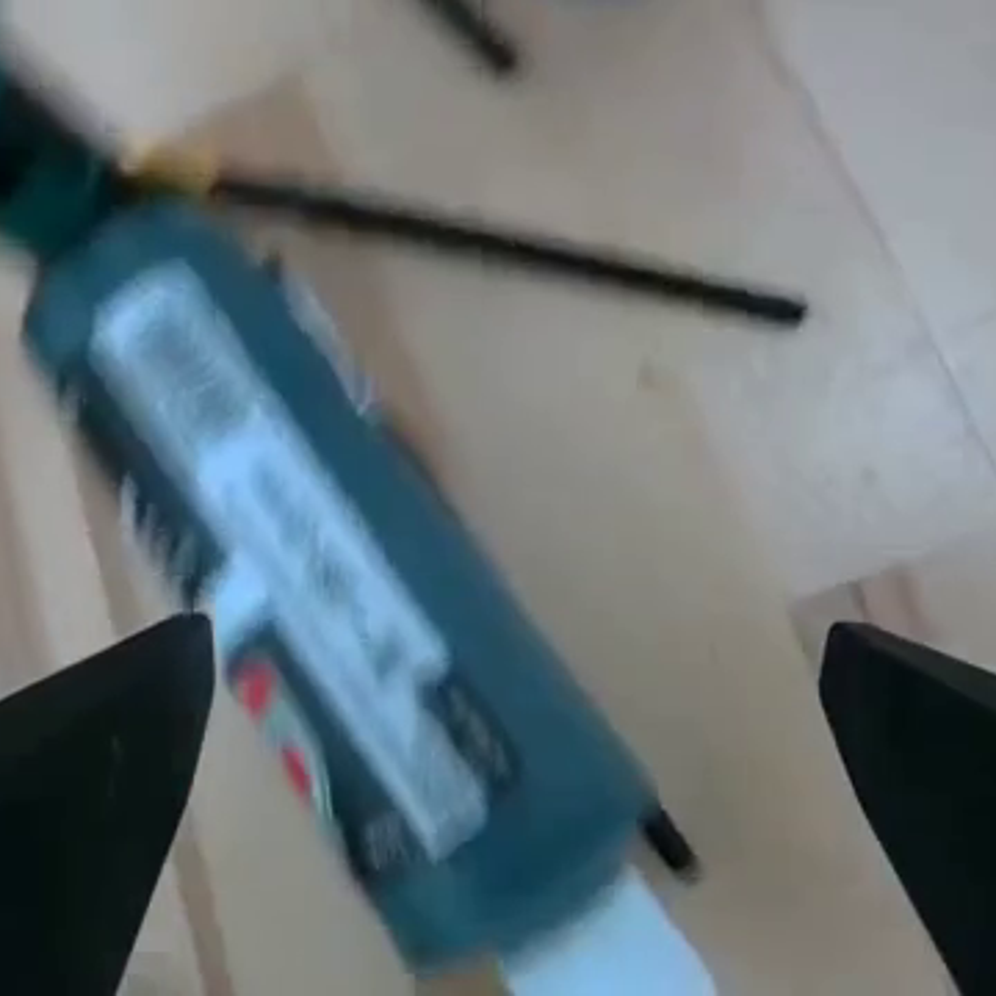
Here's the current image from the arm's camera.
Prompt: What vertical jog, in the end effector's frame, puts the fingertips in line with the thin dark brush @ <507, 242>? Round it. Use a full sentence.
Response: For the arm to point straight at the thin dark brush @ <507, 242>, its up/down shift in gripper coordinates is 0.04 meters up.

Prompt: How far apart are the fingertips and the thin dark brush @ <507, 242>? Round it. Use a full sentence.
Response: The separation between the fingertips and the thin dark brush @ <507, 242> measures 0.11 meters.

